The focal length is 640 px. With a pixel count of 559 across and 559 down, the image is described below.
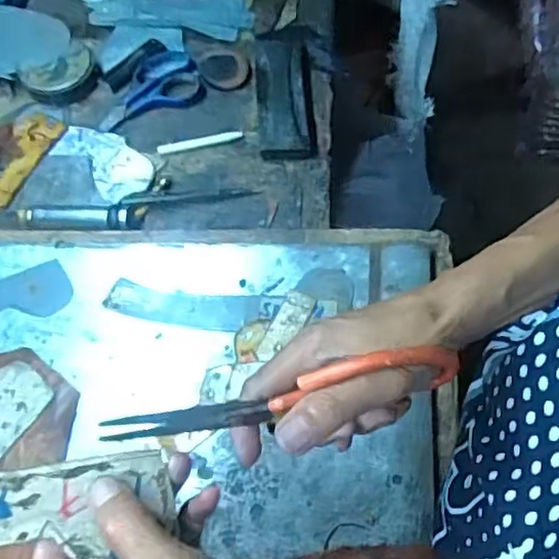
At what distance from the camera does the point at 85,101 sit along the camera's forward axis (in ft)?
2.37

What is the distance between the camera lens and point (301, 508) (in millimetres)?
473

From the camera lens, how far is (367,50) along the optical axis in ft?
3.48

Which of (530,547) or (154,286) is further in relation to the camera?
(154,286)

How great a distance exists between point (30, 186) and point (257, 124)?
231 mm

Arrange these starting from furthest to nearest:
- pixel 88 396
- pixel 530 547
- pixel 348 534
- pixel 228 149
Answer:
1. pixel 228 149
2. pixel 88 396
3. pixel 348 534
4. pixel 530 547

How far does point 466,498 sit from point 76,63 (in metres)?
0.59

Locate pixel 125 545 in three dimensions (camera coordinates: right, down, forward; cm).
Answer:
(-6.4, 11.2, 27.3)

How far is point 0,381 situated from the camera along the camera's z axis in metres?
0.55

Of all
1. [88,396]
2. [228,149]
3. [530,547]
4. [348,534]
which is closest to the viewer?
[530,547]

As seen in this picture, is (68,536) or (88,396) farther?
(88,396)

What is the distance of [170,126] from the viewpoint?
0.69 m

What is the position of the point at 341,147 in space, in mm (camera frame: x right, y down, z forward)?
(114, -232, 1141)

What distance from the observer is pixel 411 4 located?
0.98 meters

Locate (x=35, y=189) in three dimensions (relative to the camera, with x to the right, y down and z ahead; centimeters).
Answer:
(-23.3, -8.5, 66.2)

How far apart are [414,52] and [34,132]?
59.3 cm

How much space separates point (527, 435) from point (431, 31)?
0.82 meters

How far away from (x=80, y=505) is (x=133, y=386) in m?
0.24

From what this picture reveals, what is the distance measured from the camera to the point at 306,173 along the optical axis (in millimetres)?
655

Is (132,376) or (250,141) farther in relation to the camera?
(250,141)

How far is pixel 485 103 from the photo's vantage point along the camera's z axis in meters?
1.78

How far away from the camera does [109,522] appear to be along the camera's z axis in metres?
0.28

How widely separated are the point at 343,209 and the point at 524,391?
0.93 m
